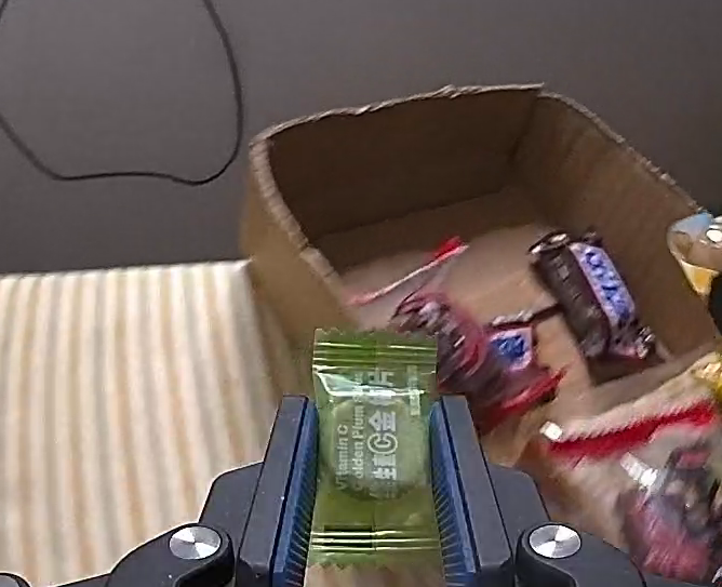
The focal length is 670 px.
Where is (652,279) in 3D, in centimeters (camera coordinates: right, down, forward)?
(13.7, -0.5, 29.4)

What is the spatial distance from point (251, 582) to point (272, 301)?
0.190 meters

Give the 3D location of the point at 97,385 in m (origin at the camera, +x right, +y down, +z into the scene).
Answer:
(-0.096, 0.035, 0.229)

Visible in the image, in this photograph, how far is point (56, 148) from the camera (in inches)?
20.96

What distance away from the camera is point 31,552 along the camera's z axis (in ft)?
0.596

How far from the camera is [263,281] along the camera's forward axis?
267 mm

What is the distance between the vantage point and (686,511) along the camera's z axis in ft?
0.468

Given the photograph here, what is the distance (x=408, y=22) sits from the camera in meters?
0.550

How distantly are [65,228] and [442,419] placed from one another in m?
0.578

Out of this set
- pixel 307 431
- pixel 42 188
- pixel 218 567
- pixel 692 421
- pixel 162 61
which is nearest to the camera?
pixel 218 567

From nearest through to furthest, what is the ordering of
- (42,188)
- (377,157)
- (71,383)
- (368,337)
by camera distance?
(368,337), (71,383), (377,157), (42,188)

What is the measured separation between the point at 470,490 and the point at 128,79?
51.0cm

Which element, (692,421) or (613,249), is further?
(613,249)

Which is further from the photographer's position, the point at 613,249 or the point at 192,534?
the point at 613,249

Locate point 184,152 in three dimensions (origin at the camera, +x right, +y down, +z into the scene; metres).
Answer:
(-0.161, -0.126, 0.580)

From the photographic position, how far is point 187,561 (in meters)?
0.077

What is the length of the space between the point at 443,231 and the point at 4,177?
1.409 feet

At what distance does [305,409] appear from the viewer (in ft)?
0.388

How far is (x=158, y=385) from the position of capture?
0.236 meters

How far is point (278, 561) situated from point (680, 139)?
0.824m

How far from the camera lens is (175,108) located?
547mm

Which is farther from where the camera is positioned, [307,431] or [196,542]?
[307,431]

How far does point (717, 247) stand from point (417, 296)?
98 millimetres
